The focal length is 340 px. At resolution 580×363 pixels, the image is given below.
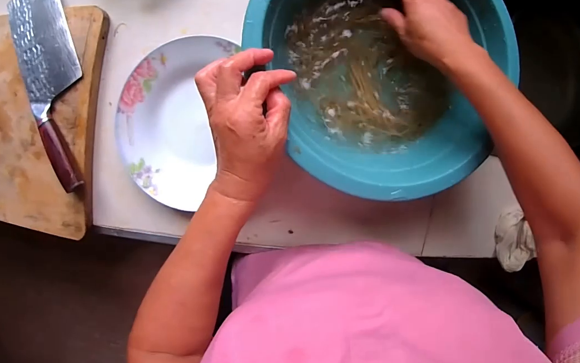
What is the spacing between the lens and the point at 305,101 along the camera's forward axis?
0.394 metres

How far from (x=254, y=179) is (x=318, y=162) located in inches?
2.49

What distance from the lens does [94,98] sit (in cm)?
39.3

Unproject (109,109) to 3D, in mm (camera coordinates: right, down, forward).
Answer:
(-243, -95, 406)

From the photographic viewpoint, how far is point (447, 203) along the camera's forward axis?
467mm

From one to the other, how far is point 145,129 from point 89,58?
125 mm

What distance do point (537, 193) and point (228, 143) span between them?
0.262 m

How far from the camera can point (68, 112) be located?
14.88 inches

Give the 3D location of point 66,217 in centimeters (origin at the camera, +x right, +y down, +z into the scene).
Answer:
(-31.9, 5.1, 41.0)

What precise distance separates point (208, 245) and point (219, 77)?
0.469 feet

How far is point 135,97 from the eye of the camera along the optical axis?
0.377 meters

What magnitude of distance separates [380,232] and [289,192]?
149 mm

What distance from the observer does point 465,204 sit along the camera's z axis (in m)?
0.468

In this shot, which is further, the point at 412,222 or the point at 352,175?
the point at 412,222

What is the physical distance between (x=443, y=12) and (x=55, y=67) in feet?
1.557

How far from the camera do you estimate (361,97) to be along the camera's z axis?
0.397 m

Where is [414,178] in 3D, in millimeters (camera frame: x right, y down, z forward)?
(126, -3, 332)

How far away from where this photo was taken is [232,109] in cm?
26.8

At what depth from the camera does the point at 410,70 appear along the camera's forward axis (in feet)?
1.311
